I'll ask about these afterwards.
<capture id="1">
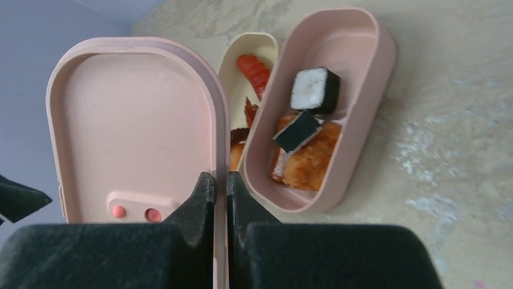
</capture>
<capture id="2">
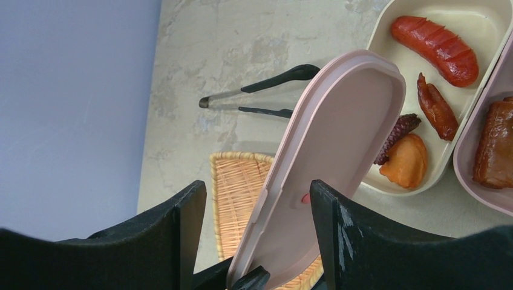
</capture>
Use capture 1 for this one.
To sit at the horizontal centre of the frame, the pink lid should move right.
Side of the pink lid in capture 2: right.
